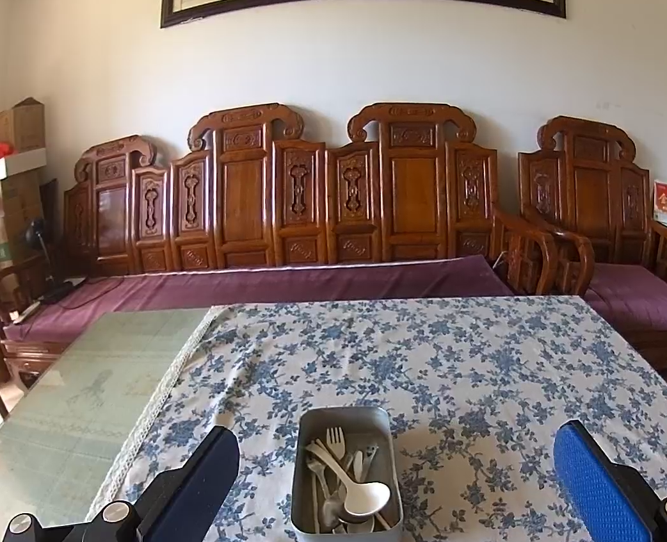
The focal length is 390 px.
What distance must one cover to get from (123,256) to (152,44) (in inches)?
40.29

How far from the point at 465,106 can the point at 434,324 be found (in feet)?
3.63

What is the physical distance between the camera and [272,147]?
158.9 cm

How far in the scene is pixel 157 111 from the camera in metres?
1.62

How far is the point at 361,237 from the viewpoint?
159.7cm

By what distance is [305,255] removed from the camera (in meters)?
1.63

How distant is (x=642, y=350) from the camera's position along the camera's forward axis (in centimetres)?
96.9

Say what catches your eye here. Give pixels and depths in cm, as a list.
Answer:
- grey rectangular metal tin (345, 480): 43.3 cm
- soft blue-floral tablecloth (463, 381): 63.9 cm
- pale fork (335, 440): 51.9 cm

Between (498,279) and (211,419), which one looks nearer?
(211,419)

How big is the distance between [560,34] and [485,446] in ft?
5.78

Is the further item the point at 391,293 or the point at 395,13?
the point at 395,13

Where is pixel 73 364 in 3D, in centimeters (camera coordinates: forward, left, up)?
(77.9, 63.8, -19.7)

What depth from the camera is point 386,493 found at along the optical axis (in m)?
0.39

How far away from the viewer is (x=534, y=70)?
55.34 inches

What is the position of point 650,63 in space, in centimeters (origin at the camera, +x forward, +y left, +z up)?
(126.8, -147.6, 111.3)

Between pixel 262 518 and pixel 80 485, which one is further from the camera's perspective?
pixel 80 485

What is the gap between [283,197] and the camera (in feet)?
5.29

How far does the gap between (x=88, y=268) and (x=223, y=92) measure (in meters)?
1.07
